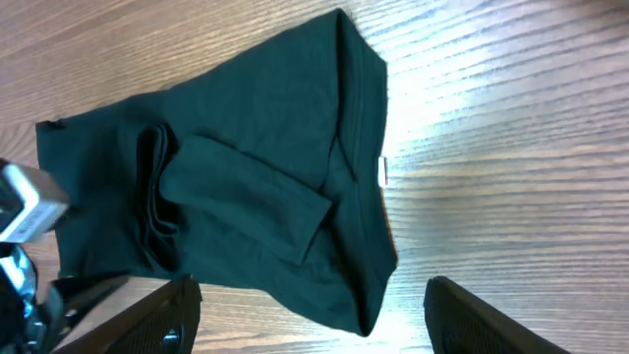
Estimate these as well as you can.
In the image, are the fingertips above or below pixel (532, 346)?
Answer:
above
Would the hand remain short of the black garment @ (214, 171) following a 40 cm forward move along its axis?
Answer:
no
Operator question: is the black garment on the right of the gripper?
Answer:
no
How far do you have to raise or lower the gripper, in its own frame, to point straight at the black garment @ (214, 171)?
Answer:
5.1 cm down
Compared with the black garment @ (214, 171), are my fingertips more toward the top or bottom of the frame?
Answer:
bottom
